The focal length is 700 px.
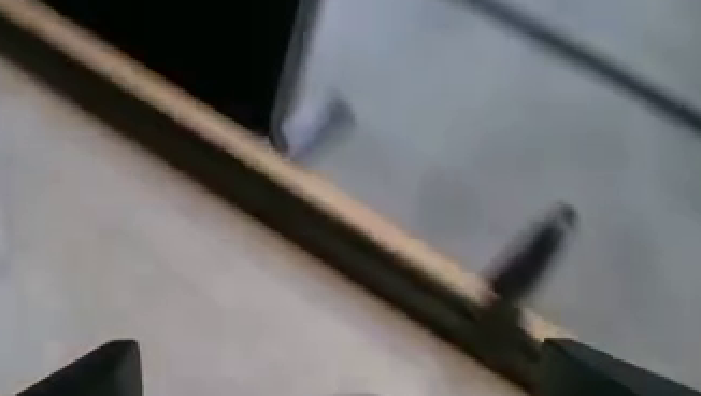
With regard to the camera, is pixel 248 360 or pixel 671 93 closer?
pixel 248 360

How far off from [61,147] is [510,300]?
0.822 ft

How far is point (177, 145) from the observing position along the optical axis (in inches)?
15.06

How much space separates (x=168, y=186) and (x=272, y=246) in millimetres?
66

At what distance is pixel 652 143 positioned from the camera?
1829mm

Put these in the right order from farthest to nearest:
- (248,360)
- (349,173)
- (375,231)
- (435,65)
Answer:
(435,65)
(349,173)
(375,231)
(248,360)

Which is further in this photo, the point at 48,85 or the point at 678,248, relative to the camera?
the point at 678,248

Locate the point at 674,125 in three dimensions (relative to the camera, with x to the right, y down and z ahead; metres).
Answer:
(0.821, -0.180, 1.881)

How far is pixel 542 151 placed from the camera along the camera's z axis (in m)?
1.73

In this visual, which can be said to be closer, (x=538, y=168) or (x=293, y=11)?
(x=293, y=11)

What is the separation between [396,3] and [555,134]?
53.5cm

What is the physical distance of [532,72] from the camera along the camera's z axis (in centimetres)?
186.6

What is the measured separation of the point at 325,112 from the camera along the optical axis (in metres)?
1.63

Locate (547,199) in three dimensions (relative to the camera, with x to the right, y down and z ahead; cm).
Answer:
(44.5, 0.6, 164.9)

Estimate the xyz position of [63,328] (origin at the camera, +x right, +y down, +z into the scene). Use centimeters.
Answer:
(-13.8, 6.2, 31.8)

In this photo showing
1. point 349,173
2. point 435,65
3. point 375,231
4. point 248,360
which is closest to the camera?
point 248,360

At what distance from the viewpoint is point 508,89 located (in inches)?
71.33

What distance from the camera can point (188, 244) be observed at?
35.8cm

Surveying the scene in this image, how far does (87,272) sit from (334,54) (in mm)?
1453

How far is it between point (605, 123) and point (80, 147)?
5.437 feet

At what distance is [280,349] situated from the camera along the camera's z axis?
0.34 m

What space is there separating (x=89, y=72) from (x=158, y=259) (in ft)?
0.39

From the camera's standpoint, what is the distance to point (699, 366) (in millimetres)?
1508
